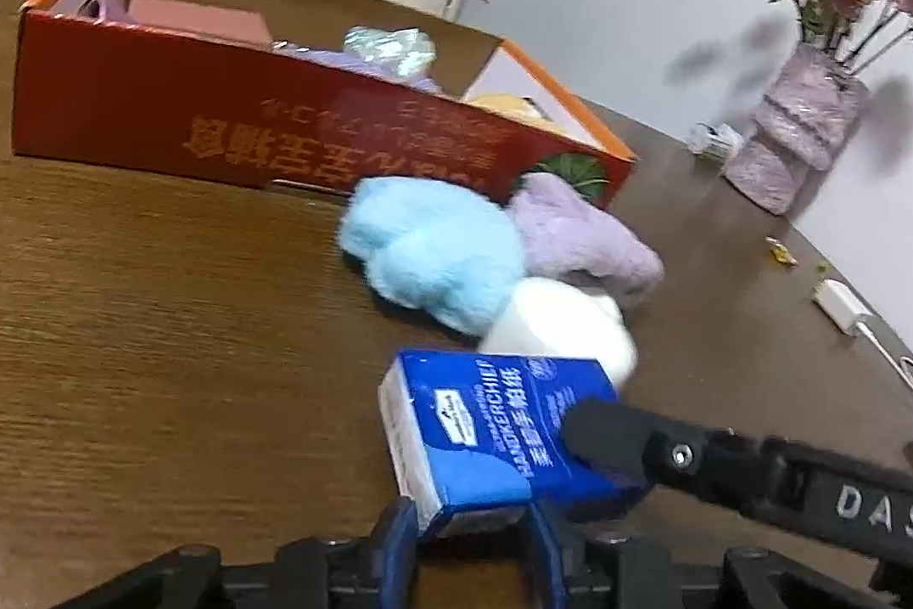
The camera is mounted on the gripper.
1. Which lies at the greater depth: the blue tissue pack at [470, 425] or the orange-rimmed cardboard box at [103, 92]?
orange-rimmed cardboard box
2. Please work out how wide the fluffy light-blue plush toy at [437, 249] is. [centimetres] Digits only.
7.8
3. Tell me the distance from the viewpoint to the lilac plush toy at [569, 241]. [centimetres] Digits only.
28.7
